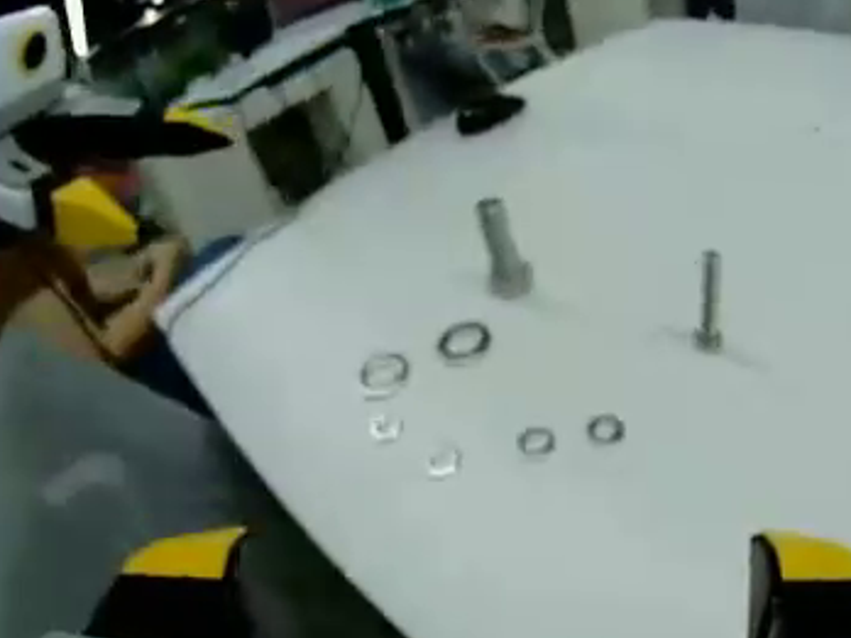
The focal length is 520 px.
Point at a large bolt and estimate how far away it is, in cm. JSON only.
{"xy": [500, 245], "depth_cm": 33.6}
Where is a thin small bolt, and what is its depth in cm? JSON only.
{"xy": [707, 306], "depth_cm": 26.3}
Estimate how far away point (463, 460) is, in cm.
25.8
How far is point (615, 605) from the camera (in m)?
0.178
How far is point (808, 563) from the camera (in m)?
0.071
